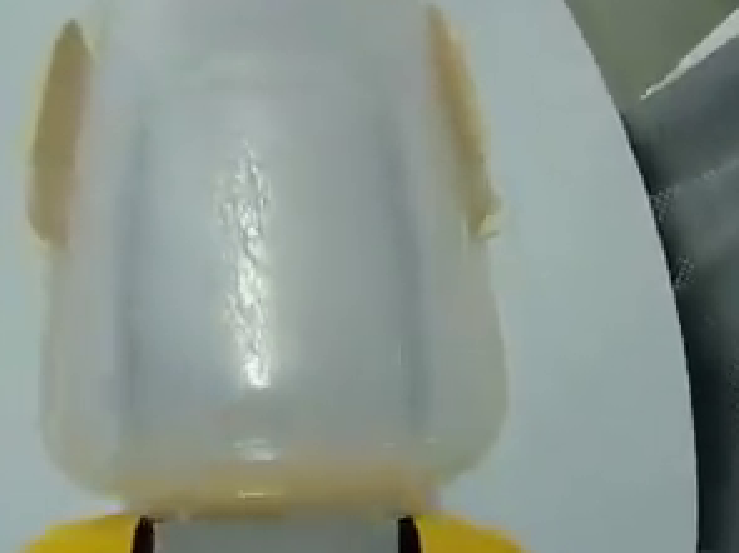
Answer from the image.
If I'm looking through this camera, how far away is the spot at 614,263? 22 cm from the camera.
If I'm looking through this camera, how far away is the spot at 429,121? 22 cm from the camera.
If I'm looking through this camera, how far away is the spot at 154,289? 17 cm from the camera.
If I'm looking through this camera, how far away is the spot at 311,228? 18 cm from the camera.
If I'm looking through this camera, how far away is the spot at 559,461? 19 cm from the camera.
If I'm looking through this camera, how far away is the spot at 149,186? 19 cm from the camera.
